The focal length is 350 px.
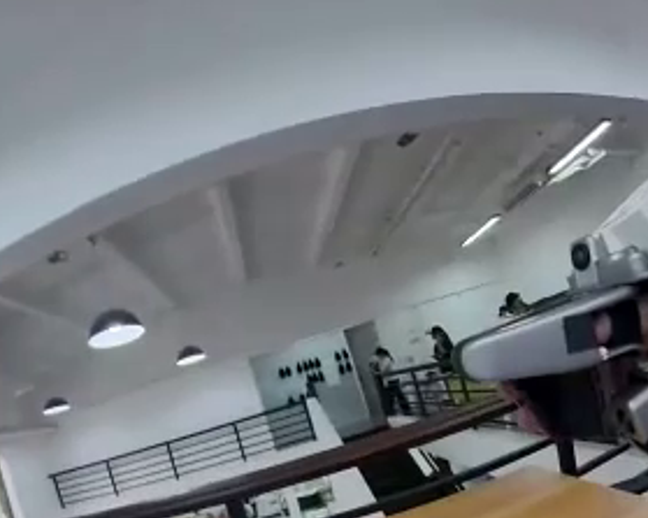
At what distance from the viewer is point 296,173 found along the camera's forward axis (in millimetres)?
4598

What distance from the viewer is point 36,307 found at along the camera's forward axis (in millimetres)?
3590

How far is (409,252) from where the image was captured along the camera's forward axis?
7.895 m

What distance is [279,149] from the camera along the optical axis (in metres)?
1.520

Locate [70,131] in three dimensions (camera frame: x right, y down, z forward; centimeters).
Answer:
(-104.7, -65.5, 135.0)

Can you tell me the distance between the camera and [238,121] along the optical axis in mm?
1421

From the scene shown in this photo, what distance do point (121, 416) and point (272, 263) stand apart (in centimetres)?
425.7

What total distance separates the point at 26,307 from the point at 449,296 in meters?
7.673

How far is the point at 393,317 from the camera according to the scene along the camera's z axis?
7.333 meters

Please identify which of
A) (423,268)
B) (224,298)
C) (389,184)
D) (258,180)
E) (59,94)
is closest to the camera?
(59,94)

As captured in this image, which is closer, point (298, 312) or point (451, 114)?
point (451, 114)

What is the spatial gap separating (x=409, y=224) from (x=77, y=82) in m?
6.035

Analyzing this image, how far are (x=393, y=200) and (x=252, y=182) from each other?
250.8 centimetres

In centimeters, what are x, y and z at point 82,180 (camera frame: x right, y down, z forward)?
(-92.9, -38.7, 125.3)

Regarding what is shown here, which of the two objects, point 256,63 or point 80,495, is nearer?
point 256,63

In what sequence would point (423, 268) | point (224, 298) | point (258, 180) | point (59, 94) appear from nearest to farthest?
point (59, 94) → point (258, 180) → point (224, 298) → point (423, 268)

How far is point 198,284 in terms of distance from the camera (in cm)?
598.9

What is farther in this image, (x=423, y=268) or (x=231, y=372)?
(x=423, y=268)

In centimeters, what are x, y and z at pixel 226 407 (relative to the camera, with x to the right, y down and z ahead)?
(-179.2, 278.8, 608.0)

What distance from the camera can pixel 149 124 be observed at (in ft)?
4.546

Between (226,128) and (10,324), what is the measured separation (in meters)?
4.503

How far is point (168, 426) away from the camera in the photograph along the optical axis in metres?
5.676

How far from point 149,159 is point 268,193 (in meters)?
3.440
